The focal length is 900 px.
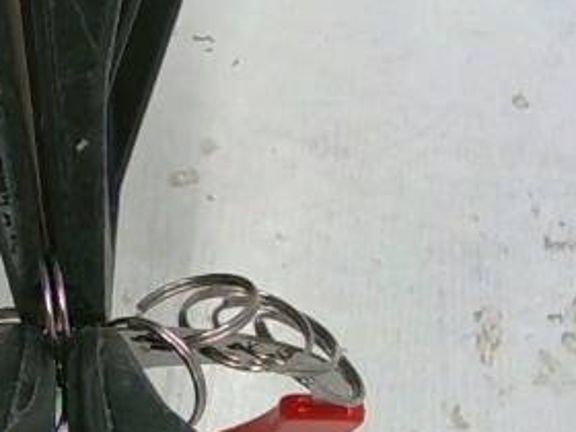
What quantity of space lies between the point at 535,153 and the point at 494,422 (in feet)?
0.366

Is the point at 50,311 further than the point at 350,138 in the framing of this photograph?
No

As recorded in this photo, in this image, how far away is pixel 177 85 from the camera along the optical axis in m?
0.348

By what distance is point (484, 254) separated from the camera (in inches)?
14.11

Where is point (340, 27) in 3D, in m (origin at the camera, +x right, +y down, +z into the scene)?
(0.019, -0.077, 0.381)

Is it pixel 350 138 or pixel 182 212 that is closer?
pixel 182 212

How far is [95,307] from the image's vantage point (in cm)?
14.2

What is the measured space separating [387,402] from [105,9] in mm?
225

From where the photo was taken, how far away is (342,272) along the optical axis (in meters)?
0.338

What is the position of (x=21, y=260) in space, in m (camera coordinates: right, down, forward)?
(-0.042, 0.007, 0.138)

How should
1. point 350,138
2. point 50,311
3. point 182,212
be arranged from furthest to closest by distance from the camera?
1. point 350,138
2. point 182,212
3. point 50,311

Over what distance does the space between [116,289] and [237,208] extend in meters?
0.056

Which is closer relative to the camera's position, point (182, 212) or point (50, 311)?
point (50, 311)

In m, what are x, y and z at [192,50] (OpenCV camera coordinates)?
(-0.038, -0.066, 0.357)

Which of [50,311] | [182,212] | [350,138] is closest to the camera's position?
[50,311]

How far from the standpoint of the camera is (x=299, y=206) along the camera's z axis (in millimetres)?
344

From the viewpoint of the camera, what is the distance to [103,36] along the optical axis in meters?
0.130

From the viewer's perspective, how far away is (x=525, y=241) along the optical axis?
0.366 m

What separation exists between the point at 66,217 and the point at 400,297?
0.220 meters

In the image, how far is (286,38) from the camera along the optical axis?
1.220 ft

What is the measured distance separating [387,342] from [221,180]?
0.083 metres

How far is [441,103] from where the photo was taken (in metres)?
0.380

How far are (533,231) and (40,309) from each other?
263 millimetres
